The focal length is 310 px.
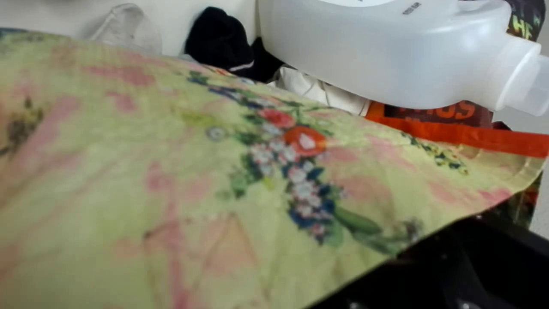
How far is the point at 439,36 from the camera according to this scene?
0.258 m

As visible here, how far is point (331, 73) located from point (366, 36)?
0.053m

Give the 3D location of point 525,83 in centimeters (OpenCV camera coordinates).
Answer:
(19.8, -5.8, 25.1)

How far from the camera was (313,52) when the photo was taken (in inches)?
13.13

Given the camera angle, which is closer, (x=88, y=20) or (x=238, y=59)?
(x=88, y=20)

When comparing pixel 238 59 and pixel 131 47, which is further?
pixel 238 59

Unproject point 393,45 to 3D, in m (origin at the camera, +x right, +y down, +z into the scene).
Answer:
(0.103, -0.097, 0.279)

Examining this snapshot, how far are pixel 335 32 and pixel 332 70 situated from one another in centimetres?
3.8

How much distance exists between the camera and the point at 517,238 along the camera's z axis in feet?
0.367

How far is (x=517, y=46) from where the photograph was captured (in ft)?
0.827

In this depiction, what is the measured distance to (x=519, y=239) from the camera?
11.2 cm

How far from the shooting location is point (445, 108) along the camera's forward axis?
0.330 meters

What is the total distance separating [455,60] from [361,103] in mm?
98

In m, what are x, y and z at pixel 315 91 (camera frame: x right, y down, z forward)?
(0.043, -0.072, 0.351)

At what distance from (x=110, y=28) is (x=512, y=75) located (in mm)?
332

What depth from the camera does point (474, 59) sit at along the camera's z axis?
0.261 meters

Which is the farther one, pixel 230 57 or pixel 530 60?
pixel 230 57

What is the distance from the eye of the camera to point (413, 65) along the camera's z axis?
0.914 ft

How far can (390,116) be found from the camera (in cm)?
32.9

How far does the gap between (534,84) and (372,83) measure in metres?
0.125

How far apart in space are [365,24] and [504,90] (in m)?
0.127
